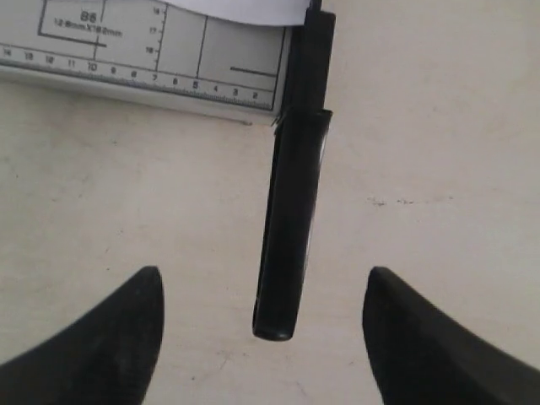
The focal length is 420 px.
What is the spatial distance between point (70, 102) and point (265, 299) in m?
0.163

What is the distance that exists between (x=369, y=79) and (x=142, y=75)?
0.134 m

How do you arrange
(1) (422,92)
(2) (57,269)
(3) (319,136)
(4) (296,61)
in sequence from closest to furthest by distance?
(3) (319,136) → (4) (296,61) → (2) (57,269) → (1) (422,92)

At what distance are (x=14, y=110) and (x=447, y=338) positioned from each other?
24.5 cm

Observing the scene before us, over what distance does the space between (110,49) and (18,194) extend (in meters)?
0.100

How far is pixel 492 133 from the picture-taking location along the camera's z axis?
0.854ft

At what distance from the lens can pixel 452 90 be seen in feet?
0.851

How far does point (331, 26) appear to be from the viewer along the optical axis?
197mm

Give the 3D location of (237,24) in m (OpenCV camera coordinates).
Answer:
(-0.014, -0.078, 0.212)

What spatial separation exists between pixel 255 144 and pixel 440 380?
186mm

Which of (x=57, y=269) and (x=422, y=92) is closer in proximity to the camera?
(x=57, y=269)

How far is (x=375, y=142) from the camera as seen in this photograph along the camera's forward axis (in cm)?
25.4

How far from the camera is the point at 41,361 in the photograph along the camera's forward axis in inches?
2.79

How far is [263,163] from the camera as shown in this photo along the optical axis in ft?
0.814

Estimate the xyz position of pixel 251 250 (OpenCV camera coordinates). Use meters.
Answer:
(-0.008, 0.042, 0.245)

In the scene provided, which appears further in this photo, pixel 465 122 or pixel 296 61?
pixel 465 122

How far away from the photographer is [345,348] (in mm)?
248

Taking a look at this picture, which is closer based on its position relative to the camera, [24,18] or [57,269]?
[24,18]

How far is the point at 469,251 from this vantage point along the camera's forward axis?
256mm

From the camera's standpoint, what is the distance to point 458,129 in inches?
10.18

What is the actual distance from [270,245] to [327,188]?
3.75 inches

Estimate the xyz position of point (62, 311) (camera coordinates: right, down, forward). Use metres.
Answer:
(-0.113, 0.074, 0.235)

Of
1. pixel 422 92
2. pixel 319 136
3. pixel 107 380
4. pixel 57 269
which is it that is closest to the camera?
pixel 107 380
